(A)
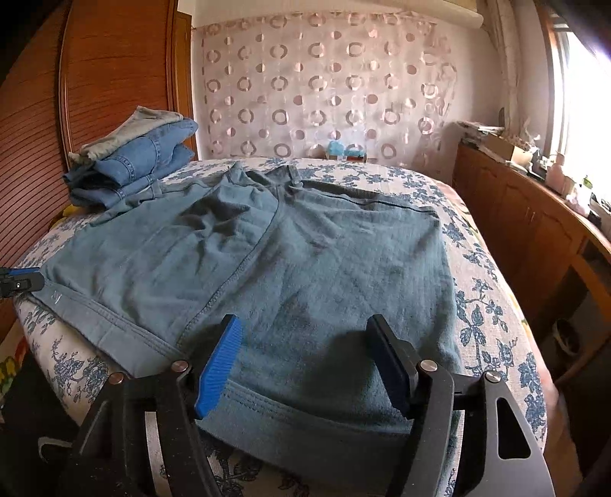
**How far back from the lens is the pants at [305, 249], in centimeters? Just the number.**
16.7

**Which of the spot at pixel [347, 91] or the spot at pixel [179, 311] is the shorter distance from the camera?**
spot at pixel [179, 311]

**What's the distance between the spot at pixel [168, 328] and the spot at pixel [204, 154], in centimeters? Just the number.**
268.1

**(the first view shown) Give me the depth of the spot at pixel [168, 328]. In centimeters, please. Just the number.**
11.5

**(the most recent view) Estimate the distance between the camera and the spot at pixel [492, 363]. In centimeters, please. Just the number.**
8.9

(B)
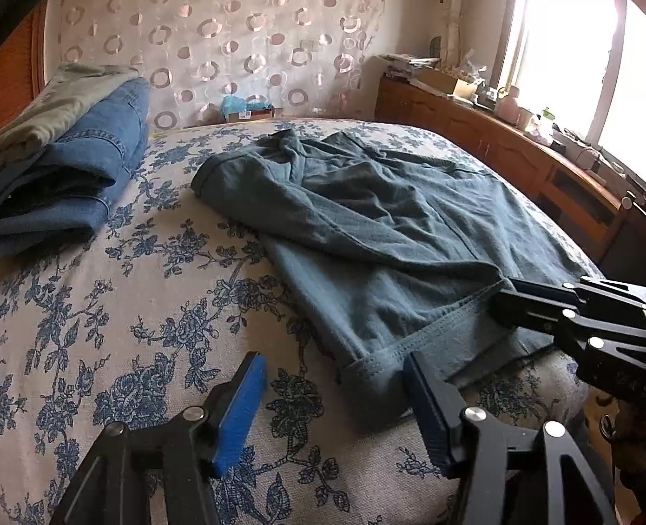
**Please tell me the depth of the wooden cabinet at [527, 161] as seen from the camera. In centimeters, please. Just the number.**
101.8

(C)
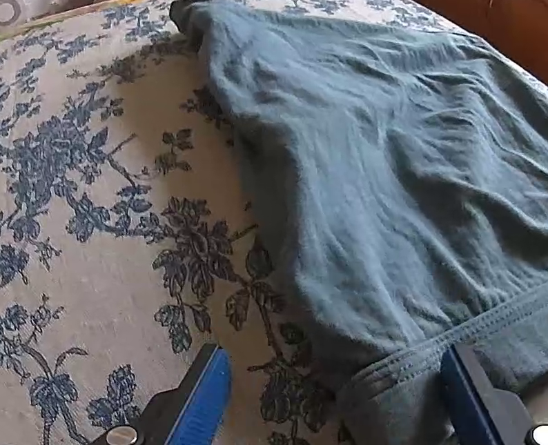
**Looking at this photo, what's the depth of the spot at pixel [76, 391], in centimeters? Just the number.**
11.8

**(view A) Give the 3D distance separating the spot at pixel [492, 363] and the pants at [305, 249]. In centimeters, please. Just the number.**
13.8

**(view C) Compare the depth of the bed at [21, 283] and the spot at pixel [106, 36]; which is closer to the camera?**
bed at [21, 283]

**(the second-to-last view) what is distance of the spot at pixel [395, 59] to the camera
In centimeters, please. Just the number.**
165.3

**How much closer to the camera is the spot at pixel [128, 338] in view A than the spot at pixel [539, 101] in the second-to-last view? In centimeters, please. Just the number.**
98.4

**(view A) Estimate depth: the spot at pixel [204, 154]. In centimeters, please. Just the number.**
228.8

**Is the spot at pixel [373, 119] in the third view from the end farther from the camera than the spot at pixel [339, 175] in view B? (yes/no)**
yes

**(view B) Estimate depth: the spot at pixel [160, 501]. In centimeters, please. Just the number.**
6.7

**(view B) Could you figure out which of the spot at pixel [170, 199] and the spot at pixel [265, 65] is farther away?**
spot at pixel [265, 65]

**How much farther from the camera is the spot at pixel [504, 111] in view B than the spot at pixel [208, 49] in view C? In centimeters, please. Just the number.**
103.9

